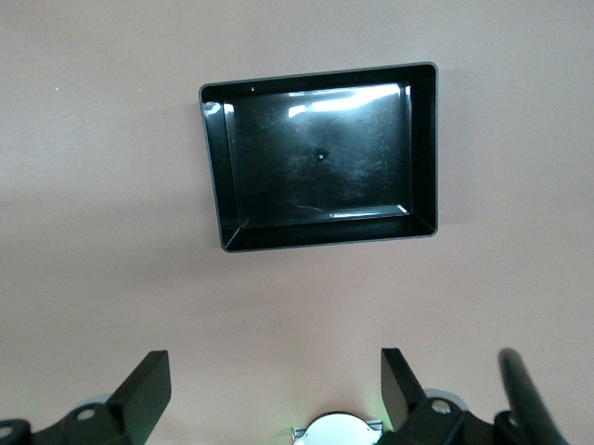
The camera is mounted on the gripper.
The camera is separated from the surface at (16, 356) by 719 mm.
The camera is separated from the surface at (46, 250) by 659 mm.
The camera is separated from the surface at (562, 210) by 608 mm.
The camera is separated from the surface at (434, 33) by 549 mm.
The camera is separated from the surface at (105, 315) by 689 mm.
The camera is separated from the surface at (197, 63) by 572 mm.
